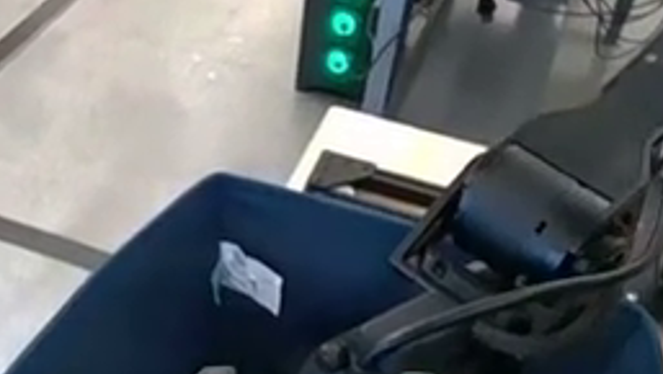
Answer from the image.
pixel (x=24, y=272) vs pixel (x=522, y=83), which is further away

pixel (x=522, y=83)

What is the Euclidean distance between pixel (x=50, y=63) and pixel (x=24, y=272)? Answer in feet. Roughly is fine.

3 ft

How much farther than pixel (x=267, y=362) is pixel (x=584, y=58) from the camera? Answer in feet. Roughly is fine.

7 ft

